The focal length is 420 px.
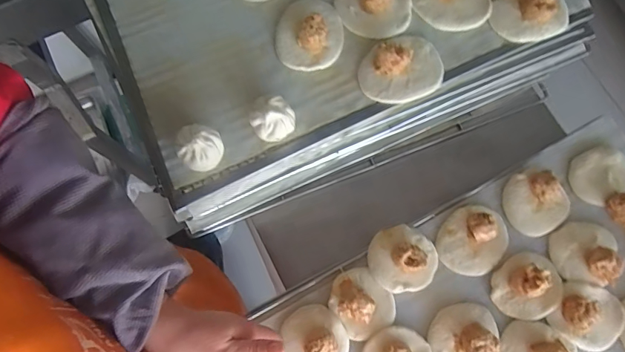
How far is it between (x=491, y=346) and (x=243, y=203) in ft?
1.164

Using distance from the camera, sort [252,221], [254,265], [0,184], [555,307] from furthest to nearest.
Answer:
[254,265] → [252,221] → [555,307] → [0,184]

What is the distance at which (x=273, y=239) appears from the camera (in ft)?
2.255

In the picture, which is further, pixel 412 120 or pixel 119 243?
pixel 412 120

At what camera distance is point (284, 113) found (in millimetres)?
501

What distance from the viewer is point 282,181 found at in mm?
564

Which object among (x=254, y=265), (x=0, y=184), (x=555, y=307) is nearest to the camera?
(x=0, y=184)

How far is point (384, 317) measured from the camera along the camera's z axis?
0.538 metres

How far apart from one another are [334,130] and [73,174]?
0.294m

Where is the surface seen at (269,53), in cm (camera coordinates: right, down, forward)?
(-5.6, -15.9, 55.4)

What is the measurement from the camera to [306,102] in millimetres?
542

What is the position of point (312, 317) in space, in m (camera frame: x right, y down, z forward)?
(0.000, 0.181, 0.545)

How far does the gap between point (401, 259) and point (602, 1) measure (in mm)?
1459

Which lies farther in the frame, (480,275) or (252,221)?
(252,221)

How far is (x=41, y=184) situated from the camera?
0.334m

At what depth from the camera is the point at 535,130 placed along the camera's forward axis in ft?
2.207

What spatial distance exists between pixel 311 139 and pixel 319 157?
4.0 centimetres

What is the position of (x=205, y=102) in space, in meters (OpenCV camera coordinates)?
(-0.138, -0.094, 0.545)

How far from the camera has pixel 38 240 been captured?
32.4 centimetres

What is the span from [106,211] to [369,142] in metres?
0.342

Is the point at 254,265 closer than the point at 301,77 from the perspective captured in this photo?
No

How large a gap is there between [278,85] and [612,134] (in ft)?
1.574

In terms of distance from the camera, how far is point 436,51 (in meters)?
0.542
